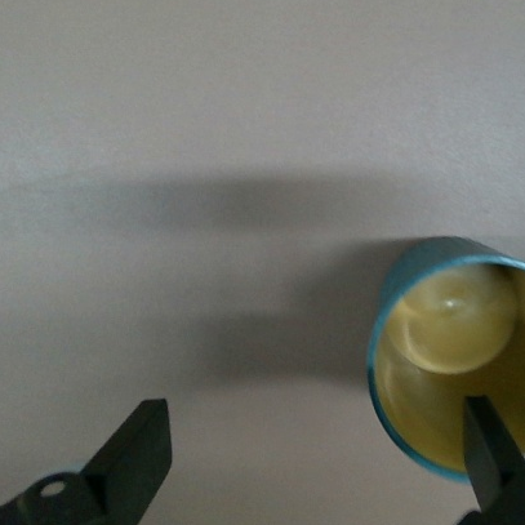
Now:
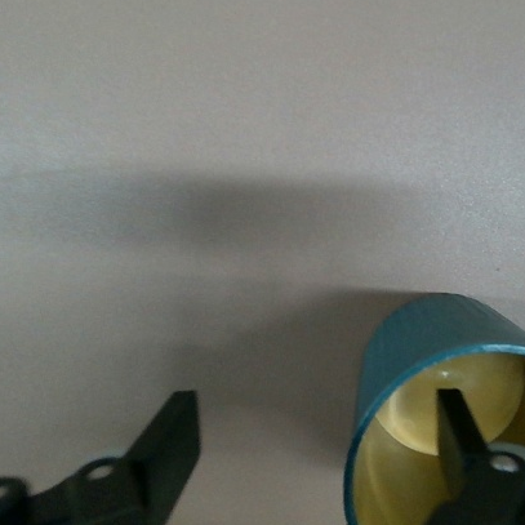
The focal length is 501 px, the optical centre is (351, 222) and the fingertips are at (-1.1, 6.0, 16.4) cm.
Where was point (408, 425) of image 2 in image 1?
[422, 349]
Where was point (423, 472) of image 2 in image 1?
[440, 387]
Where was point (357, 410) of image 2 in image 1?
[376, 342]
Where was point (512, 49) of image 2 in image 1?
[482, 20]
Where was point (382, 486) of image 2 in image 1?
[409, 403]
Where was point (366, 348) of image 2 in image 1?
[379, 288]
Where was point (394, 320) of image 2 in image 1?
[400, 263]
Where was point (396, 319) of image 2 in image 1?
[402, 262]
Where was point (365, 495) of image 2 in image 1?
[396, 413]
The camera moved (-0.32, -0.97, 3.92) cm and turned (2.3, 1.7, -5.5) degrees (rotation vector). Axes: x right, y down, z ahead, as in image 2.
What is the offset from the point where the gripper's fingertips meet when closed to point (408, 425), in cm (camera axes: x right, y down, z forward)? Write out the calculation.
Match in image 1: (422, 349)
Lens distortion: small
With the camera's turn undone = (422, 349) rotated by (-2.3, -1.7, 5.5) degrees = (394, 376)
Parallax in y = 376 − 425 = -49 px
Pixels from centre = 376 − 222 = 154 px
Depth = (focal length × move down − pixels from centre × move ahead) ÷ parallax = (501 × (-0.97) − 154 × 3.92) ÷ (-49) = (-485.97 − 603.68) ÷ (-49) = -1089.65 ÷ (-49) = 22.2 cm
Right of the camera = (x − centre x) × depth ÷ focal length = (408 − 351) × 22.2 ÷ 501 = 2.5 cm
Down from the camera = (y − centre y) × depth ÷ focal length = (425 − 222) × 22.2 ÷ 501 = 9.0 cm
Offset = (right, down, depth) − fingertips = (2.5, 9.0, 22.2) − (-1.1, 6.0, 16.4) = (3.6, 3.0, 5.8) cm
Between the fingers? no
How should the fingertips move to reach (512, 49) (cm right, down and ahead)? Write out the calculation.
Match in image 1: (482, 20)
Lens distortion: small
With the camera's turn undone = (482, 20) rotated by (-2.3, -1.7, 5.5) degrees = (482, 57)
Parallax in x = 482 − 512 = -30 px
Pixels from centre = 482 − 351 = 131 px
Depth = (focal length × move right − pixels from centre × move ahead) ÷ parallax = (501 × (-0.32) − 131 × 3.92) ÷ (-30) = (-160.32 − 513.52) ÷ (-30) = -673.84 ÷ (-30) = 22.5 cm
Right of the camera = (x − centre x) × depth ÷ focal length = (512 − 351) × 22.5 ÷ 501 = 7.2 cm
Down from the camera = (y − centre y) × depth ÷ focal length = (49 − 222) × 22.5 ÷ 501 = -7.8 cm
Offset = (right, down, depth) − fingertips = (7.2, -7.8, 22.5) − (-1.1, 6.0, 16.4) = (8.3, -13.8, 6.1) cm
Between the fingers? no
